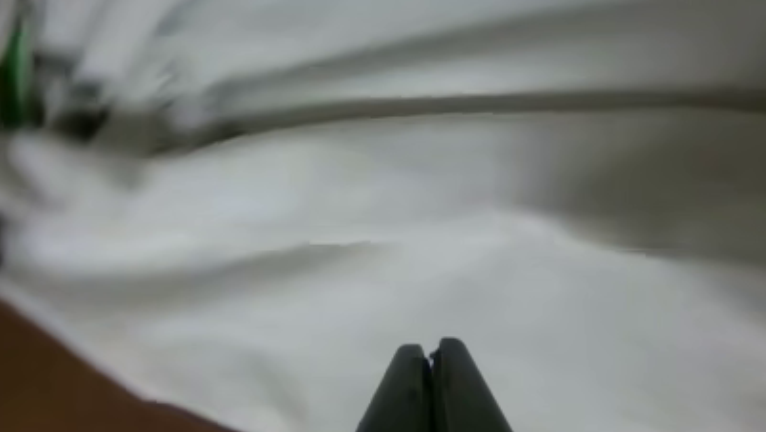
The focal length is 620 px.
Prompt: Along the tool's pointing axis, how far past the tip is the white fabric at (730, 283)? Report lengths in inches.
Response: Only counting the approach direction, the white fabric at (730, 283) is forward of the fingertip plane by 1.1 inches.

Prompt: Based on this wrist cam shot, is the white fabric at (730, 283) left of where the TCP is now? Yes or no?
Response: No

